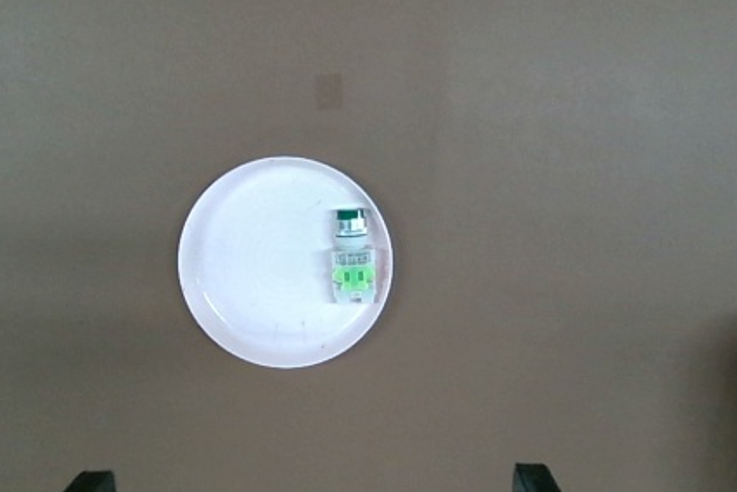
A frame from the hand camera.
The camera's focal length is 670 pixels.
The plate less wide than 40 cm?
a: Yes
b: No
Answer: a
